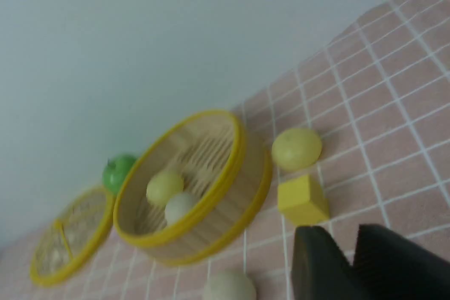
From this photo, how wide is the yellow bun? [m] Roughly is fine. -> around 0.05 metres
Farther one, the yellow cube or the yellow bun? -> the yellow bun
